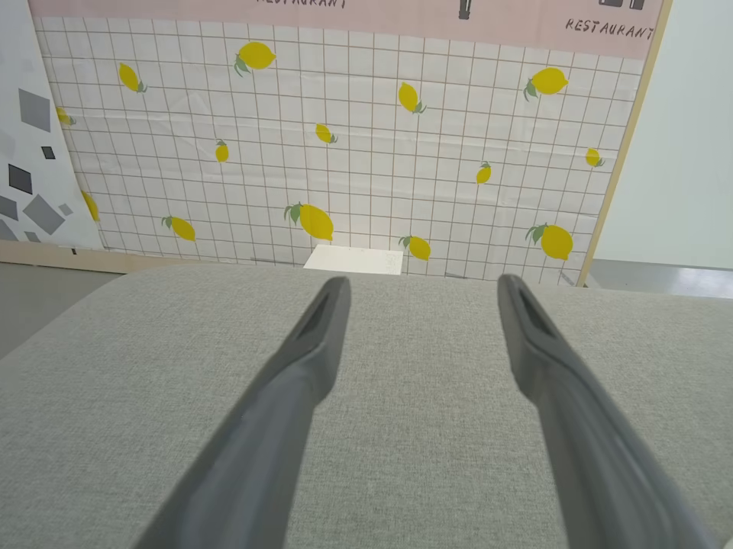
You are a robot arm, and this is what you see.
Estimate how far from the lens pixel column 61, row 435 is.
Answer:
Approx. 246 mm
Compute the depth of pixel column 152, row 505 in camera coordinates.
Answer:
Approx. 206 mm
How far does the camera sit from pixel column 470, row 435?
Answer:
Approx. 228 mm
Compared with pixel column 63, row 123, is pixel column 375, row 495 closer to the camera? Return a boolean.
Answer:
True
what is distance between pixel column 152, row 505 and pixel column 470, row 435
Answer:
Approx. 179 mm
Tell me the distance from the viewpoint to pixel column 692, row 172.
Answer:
Approx. 882 mm
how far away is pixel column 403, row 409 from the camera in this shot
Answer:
Approx. 247 mm
